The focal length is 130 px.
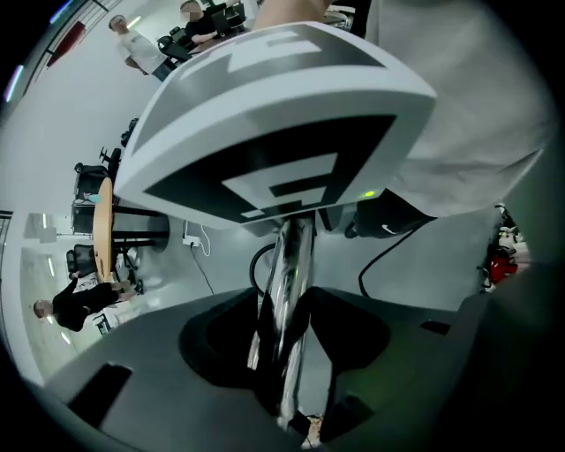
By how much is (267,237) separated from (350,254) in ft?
2.245

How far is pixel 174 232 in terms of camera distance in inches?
52.00

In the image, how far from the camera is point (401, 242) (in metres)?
0.884

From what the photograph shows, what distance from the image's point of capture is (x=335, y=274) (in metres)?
0.983

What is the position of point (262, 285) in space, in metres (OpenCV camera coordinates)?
(-0.172, 0.544, 1.091)

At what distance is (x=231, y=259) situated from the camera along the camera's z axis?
1155mm

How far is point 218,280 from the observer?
1.172 m

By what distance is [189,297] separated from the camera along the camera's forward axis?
1245 millimetres

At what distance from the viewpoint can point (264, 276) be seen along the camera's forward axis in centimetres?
109.2

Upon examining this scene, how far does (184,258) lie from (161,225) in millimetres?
609

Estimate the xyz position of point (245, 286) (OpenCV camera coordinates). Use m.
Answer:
(-0.330, 0.572, 1.115)

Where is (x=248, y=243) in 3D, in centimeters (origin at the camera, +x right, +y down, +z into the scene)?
(-29.5, 17.5, 113.2)

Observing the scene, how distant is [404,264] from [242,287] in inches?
56.72

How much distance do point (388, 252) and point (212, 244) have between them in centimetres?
157.4

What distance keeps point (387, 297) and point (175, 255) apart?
2.221m

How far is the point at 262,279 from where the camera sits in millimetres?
1093

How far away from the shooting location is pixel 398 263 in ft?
2.896
